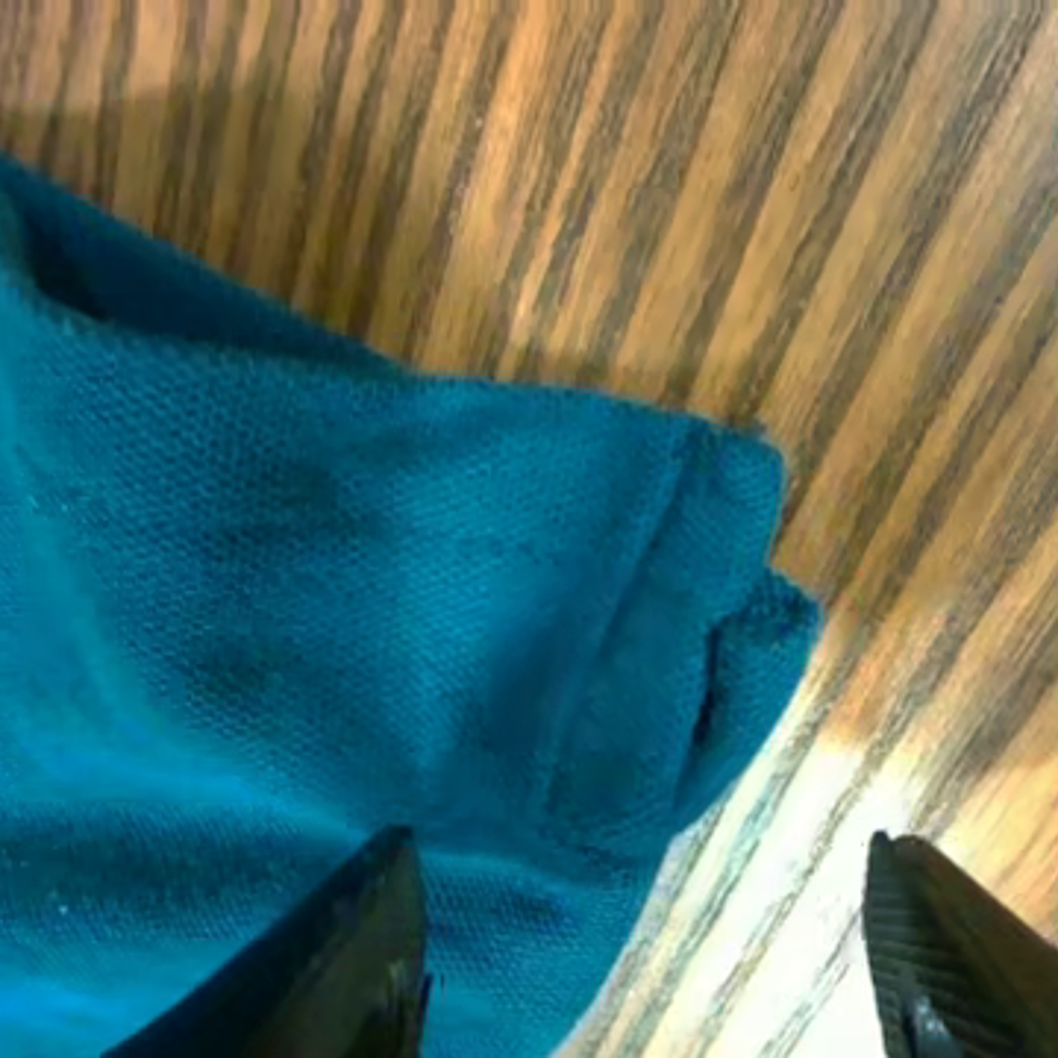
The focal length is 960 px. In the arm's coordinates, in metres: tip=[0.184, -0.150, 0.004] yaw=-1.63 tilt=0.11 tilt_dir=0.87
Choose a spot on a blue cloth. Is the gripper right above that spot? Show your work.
Blue cloth: pixel (216, 598)
Going straight down, the gripper lands at: (674, 814)
Error right in the image: about -0.048 m
Error up in the image: about 0.025 m
Image right, in the arm's axes = (cos(yaw), sin(yaw)) = (cos(-1.63), sin(-1.63)) = (-0.059, -0.998)
Image up, in the arm's axes = (-sin(yaw), cos(yaw)) = (0.998, -0.059)
Move = error right * image right + error up * image up = -0.048 * (-0.059, -0.998) + 0.025 * (0.998, -0.059) = (0.028, 0.046) m
Target = tip + move = (0.184, -0.150) + (0.028, 0.046) = (0.212, -0.104) m
Length of the move = sqrt(0.028^2 + 0.046^2) = 0.054 m
Lined up (within 0.02 m)? 0.054 >= 0.02, so no
